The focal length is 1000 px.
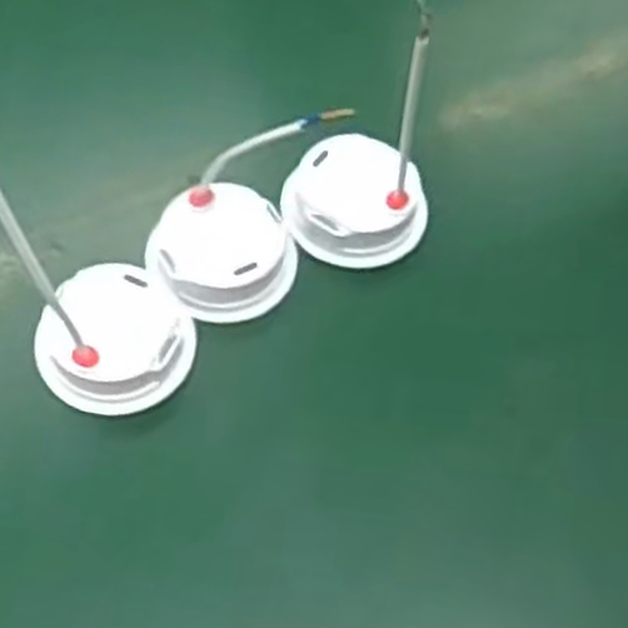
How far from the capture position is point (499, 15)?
2.177 feet

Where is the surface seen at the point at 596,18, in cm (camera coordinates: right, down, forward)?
(17.5, -18.4, 65.2)

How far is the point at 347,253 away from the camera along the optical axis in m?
0.499

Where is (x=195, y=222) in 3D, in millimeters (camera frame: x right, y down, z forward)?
(-57, -44, 479)

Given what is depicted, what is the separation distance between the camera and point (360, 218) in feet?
1.611

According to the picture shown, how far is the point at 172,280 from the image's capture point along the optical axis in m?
0.468

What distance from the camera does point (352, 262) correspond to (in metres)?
0.502

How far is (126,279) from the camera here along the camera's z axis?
1.512 ft

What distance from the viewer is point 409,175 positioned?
0.507m

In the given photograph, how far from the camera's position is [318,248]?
1.642ft

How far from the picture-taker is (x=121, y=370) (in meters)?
0.435

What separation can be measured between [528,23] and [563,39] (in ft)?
0.082

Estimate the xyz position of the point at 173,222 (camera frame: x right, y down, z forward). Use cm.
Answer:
(-6.8, -4.4, 48.1)
